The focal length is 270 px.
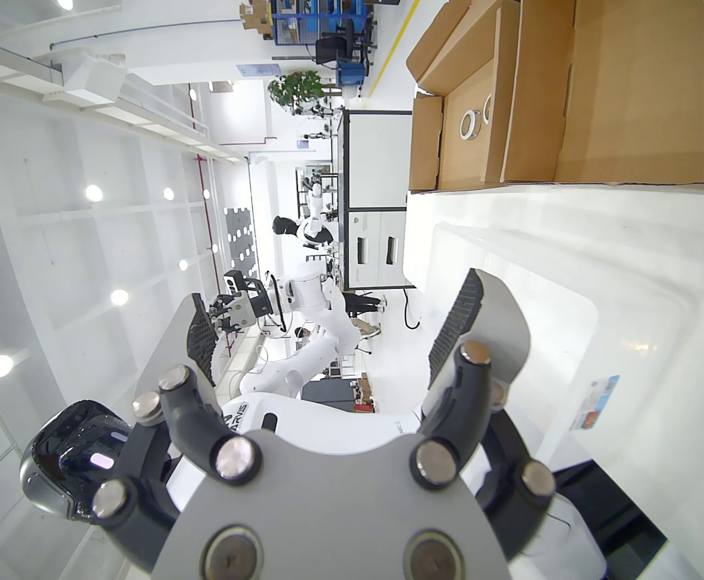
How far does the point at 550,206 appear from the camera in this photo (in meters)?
0.31

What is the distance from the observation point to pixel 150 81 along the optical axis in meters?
3.76

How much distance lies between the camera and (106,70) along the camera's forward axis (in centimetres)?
293.8

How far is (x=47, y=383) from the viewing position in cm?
298.7

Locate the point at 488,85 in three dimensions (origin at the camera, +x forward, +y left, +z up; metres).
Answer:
(0.415, -0.256, 0.332)

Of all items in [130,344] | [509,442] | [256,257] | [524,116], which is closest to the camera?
[509,442]

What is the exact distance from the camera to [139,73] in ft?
11.39

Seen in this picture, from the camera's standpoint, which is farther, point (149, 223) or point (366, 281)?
point (149, 223)

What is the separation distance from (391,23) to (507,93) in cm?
367.6

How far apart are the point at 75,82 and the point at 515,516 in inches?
185.88

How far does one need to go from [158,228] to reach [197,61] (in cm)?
287.0

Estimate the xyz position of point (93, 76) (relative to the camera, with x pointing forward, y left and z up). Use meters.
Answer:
(2.811, 2.791, 2.407)

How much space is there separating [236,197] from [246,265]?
1669mm

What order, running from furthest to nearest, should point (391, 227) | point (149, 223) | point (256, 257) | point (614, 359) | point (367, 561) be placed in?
point (256, 257) > point (149, 223) > point (391, 227) > point (614, 359) > point (367, 561)

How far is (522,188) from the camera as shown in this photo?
35.8 centimetres

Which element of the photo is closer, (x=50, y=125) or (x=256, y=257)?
(x=50, y=125)

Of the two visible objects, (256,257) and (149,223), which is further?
(256,257)

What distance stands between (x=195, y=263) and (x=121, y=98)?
3.32 meters

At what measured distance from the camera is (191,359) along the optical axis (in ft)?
0.29

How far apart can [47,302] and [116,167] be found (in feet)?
7.35

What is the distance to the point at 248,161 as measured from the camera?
19.958 feet

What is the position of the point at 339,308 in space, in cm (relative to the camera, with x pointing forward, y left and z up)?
(65.3, -0.3, -6.3)

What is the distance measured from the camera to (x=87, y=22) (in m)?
2.87
